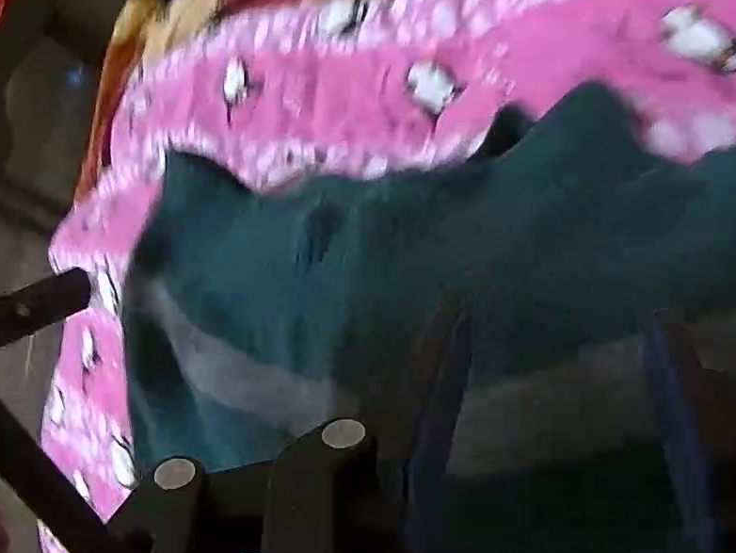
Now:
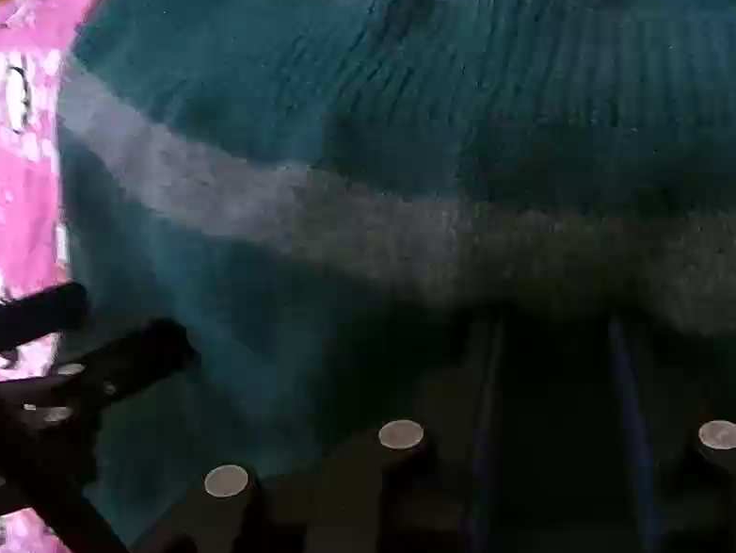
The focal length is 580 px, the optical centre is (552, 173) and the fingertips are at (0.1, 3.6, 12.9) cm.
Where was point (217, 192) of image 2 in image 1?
[232, 376]
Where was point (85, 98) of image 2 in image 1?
[153, 303]
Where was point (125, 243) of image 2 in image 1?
[183, 411]
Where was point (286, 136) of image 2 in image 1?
[268, 336]
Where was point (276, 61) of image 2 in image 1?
[258, 276]
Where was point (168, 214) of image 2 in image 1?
[204, 389]
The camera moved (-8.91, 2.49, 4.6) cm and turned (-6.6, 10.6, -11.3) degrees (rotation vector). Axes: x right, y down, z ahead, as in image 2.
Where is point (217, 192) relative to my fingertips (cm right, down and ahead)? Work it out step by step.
Match in image 1: (232, 376)
Lens distortion: too large to triangulate
Depth by eye ≈ 13.9 cm
Right of the camera ≈ -9.1 cm
Down from the camera ≈ 0.5 cm
Offset = (right, down, depth) - fingertips = (-9.1, 0.5, 13.9) - (0.1, 3.6, 12.9) = (-9.2, -3.1, 1.0) cm
Would closing now pinch that exact spot? no
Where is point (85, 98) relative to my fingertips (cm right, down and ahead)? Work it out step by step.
Match in image 1: (153, 303)
Lens distortion: too large to triangulate
Depth by eye ≈ 17.2 cm
Right of the camera ≈ -18.4 cm
Down from the camera ≈ -2.9 cm
Offset = (right, down, depth) - fingertips = (-18.4, -2.9, 17.2) - (0.1, 3.6, 12.9) = (-18.5, -6.5, 4.3) cm
Would closing now pinch that exact spot? no
